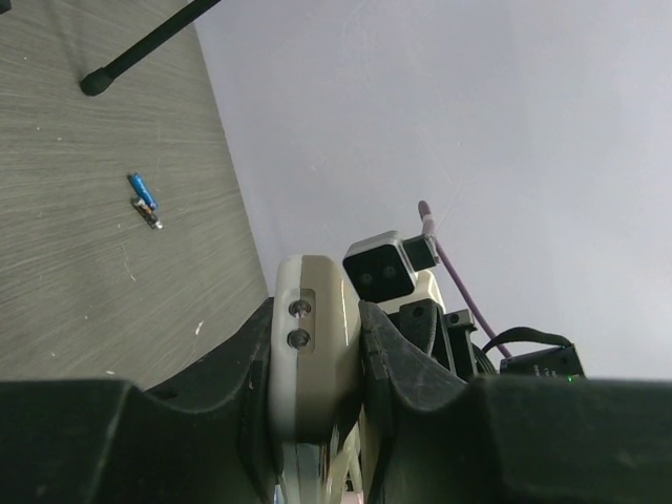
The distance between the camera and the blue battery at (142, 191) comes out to 46.7 cm.
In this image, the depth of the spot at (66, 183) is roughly 36.9 cm.
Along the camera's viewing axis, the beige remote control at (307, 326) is 10.5 cm out.
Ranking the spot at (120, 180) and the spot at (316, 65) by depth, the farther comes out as the spot at (316, 65).
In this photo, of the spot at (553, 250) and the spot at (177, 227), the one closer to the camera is the spot at (177, 227).
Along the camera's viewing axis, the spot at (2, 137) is 31.4 cm out.
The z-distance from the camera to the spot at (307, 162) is 79.4 cm.
